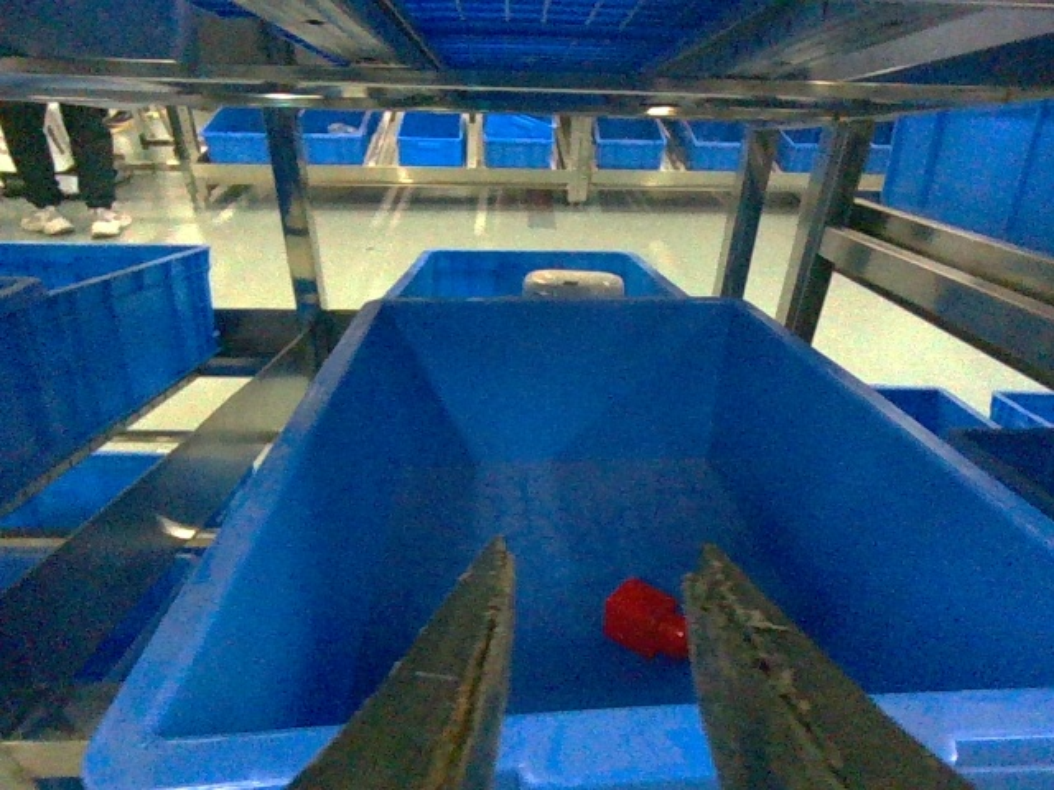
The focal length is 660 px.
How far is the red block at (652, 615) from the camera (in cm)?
42.7
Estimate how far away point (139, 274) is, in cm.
81.6
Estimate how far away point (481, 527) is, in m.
0.574
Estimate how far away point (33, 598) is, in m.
0.417
